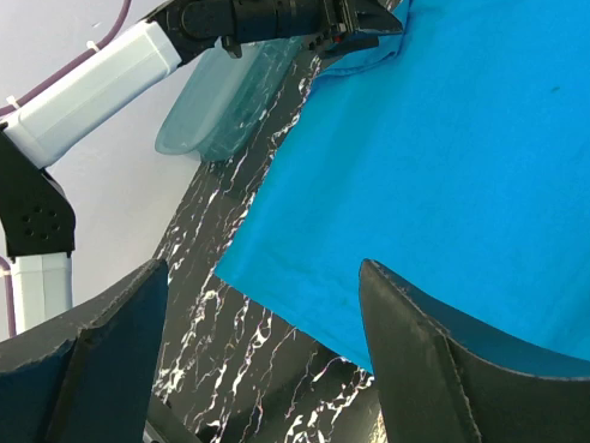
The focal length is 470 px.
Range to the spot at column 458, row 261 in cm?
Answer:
40.0 cm.
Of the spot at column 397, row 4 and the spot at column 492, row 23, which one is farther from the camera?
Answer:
The spot at column 397, row 4.
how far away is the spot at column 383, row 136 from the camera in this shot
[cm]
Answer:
54.2 cm.
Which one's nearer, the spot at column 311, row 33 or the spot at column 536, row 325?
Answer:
The spot at column 536, row 325.
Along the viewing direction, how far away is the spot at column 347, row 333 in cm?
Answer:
44.5 cm.
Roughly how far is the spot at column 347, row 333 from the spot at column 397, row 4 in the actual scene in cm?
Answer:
47.2 cm.
